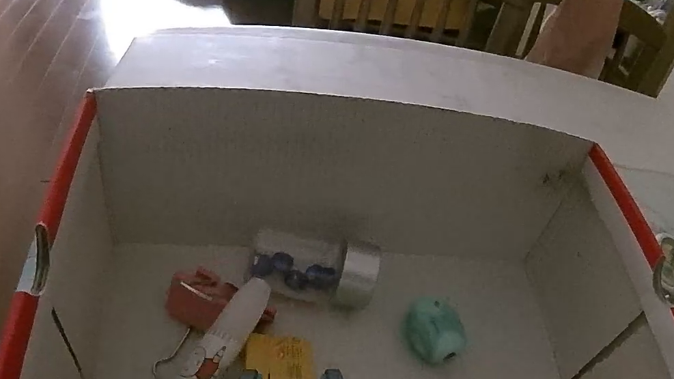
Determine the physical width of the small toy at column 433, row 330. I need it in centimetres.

3.2 centimetres

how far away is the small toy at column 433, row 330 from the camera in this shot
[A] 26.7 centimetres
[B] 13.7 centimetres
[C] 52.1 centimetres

[A]

